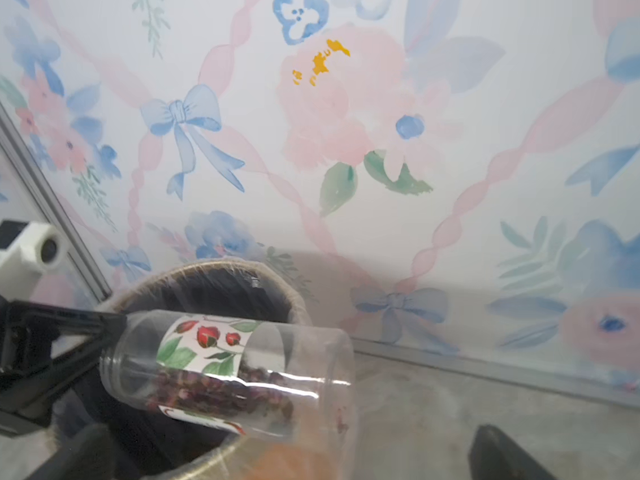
Would a move to the left bring the gripper in line with the tall jar at column 240, row 360? True or false?
Answer: True
How far forward is the tall jar at column 240, row 360, measured from the fingertips along where the gripper points? Tell me briefly.
Answer: 114 millimeters or so.
